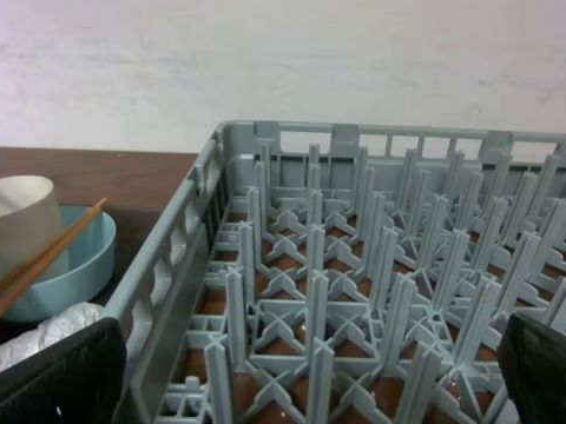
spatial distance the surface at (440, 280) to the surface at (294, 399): 14.3 centimeters
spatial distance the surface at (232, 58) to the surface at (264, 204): 24.6 centimeters
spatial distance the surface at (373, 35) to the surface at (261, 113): 18.9 centimeters
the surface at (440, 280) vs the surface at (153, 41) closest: The surface at (440, 280)
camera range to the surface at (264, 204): 40.4 centimeters
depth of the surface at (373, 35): 50.3 centimeters
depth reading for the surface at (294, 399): 24.0 centimeters
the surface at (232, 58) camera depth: 53.1 centimeters
